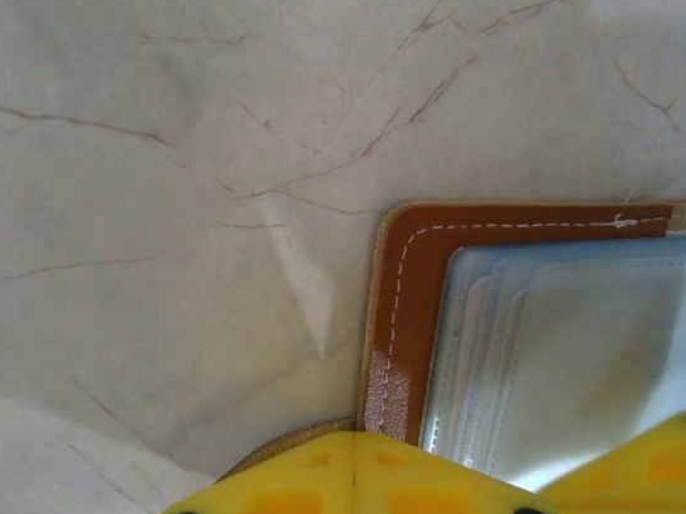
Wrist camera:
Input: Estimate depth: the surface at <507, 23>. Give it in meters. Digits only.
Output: 0.072
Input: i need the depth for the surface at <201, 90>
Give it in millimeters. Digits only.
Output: 63
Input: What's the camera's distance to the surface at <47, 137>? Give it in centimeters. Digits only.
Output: 6.0
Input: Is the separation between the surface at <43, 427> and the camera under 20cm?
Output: yes
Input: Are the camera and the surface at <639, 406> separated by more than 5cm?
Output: yes
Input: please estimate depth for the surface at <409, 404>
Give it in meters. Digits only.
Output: 0.088
